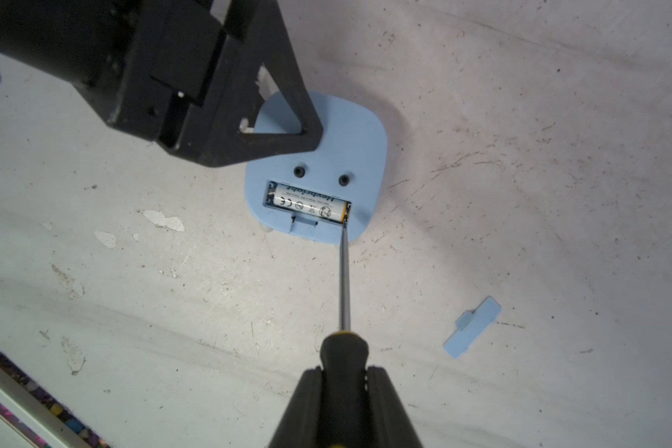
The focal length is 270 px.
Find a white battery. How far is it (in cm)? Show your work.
Location: (311, 203)
Edges: (267, 192), (348, 213)
Apparent size = √((348 - 267)² + (213 - 192)²) = 84 px
Actual size ≈ 5.5 cm
Depth = focal length × actual size / apparent size = 270 × 5.5 / 84 = 17.7 cm
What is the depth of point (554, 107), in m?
0.215
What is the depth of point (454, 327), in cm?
23.0
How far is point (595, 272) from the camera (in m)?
0.230
